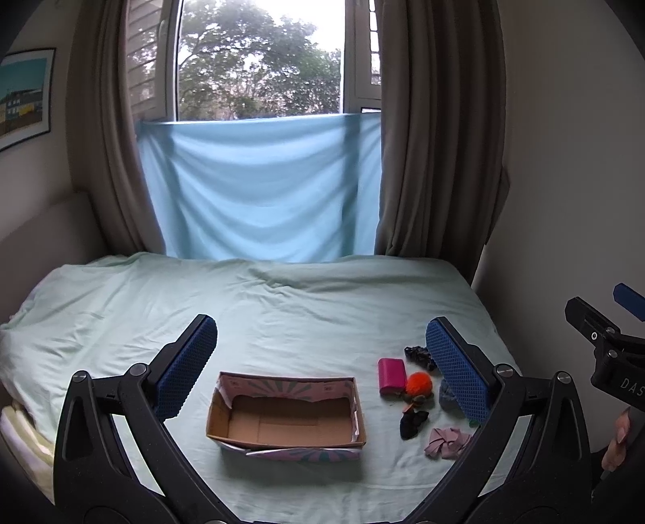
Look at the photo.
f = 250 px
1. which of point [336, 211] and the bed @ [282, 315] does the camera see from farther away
point [336, 211]
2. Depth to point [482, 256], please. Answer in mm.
around 1020 mm
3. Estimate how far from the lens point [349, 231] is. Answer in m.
around 1.217 m
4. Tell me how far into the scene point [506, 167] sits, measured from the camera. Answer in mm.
around 784 mm
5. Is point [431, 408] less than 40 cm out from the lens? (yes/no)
no
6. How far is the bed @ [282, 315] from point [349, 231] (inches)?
around 22.8 in
